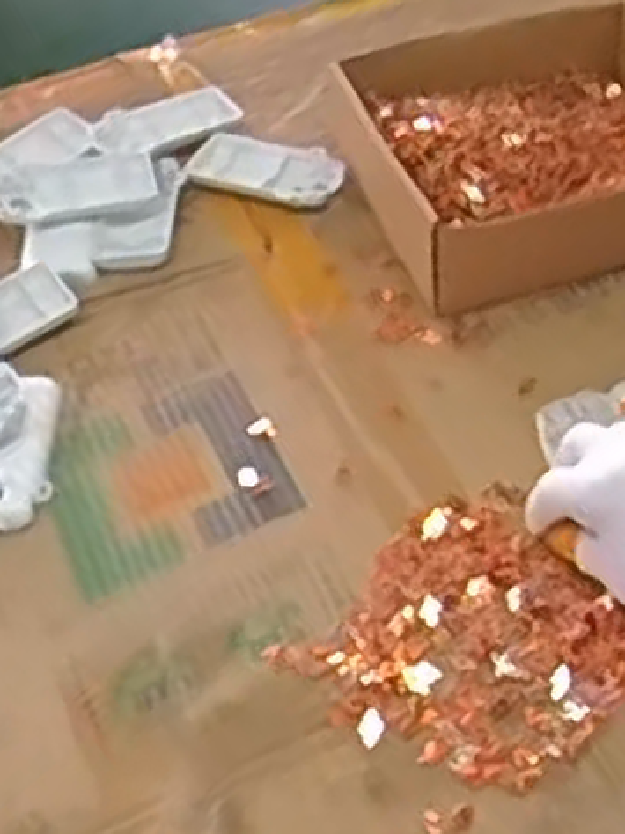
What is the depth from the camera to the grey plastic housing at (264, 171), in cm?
87.1
